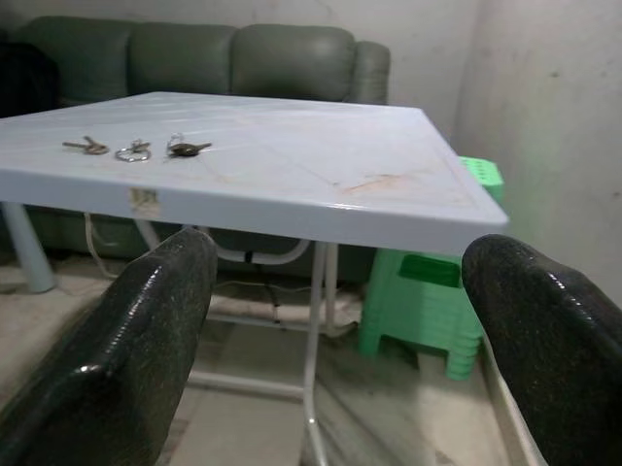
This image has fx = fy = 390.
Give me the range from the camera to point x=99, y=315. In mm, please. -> 61 millimetres
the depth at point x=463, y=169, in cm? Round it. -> 52 centimetres
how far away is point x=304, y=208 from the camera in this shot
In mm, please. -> 385 millimetres
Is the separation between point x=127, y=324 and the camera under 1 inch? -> No
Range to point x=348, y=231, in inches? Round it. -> 15 inches
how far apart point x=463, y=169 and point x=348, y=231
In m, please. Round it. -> 0.22 metres
